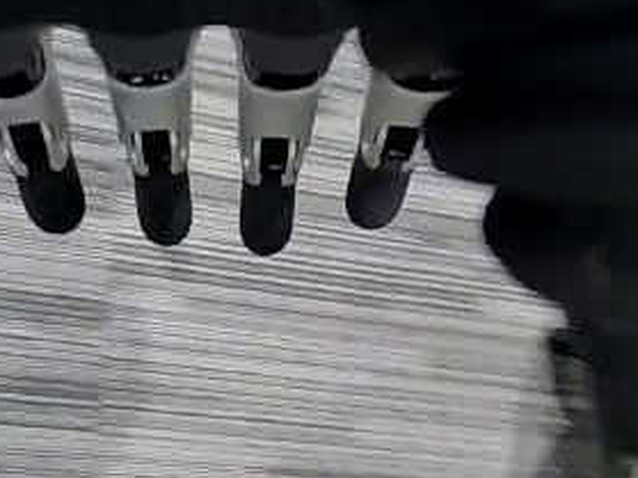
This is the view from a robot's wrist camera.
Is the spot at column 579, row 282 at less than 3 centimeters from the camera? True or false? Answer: false
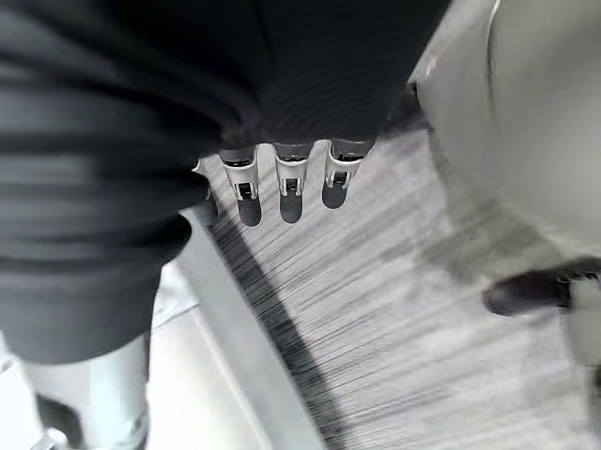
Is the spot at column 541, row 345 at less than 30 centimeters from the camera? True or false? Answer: false
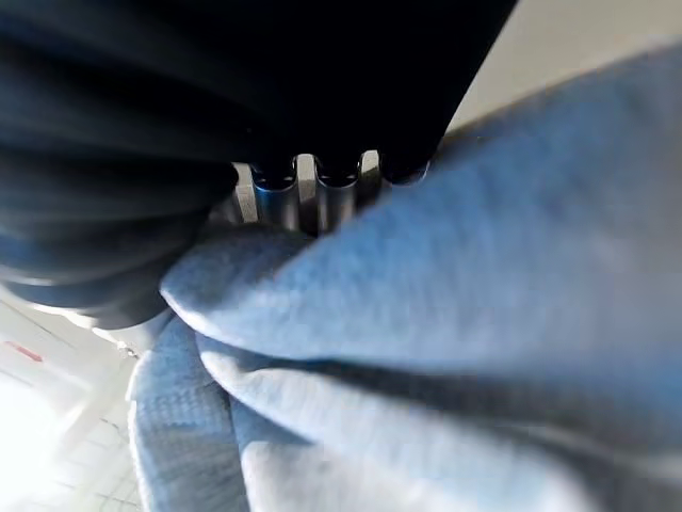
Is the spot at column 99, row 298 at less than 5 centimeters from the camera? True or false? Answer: false
